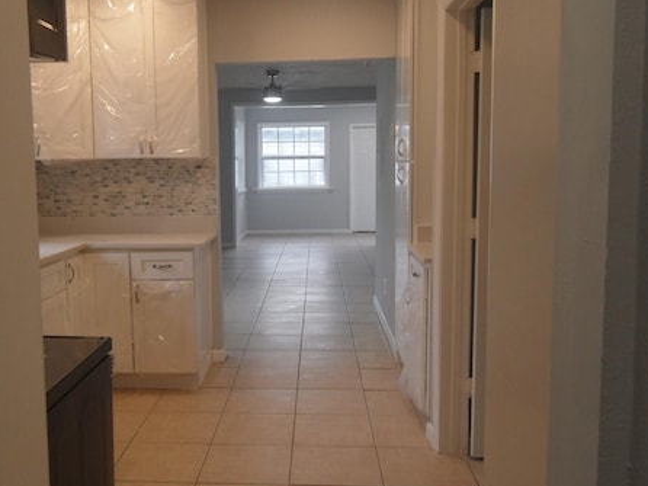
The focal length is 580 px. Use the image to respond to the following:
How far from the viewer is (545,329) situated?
2.65 feet

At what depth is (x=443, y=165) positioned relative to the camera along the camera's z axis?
101 inches

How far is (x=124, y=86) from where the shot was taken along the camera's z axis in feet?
11.0

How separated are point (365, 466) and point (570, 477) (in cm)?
198

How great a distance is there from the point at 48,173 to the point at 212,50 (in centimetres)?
140

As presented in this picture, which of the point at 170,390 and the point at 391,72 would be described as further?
the point at 391,72

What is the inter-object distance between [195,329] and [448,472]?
1.58 meters

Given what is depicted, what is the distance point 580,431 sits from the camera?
0.76 metres

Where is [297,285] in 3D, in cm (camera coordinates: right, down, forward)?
(-30, 46, 630)

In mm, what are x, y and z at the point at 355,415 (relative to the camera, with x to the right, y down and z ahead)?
(158, 908, 3132)

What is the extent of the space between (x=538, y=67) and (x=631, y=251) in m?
0.27

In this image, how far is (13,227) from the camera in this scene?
798 mm

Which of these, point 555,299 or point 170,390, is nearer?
point 555,299

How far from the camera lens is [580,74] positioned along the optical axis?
0.69m

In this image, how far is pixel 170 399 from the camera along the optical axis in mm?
3320

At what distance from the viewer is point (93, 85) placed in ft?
11.0

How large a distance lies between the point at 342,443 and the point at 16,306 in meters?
2.26

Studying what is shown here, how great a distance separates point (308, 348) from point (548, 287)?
3.52 metres

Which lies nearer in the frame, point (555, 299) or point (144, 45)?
point (555, 299)

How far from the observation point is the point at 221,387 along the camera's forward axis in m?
3.49

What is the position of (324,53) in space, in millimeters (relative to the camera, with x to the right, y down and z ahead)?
(2, -1231, 3715)

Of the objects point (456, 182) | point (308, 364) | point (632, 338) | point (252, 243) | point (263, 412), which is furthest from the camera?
point (252, 243)

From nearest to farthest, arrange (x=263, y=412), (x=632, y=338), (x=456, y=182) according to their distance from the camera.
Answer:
1. (x=632, y=338)
2. (x=456, y=182)
3. (x=263, y=412)
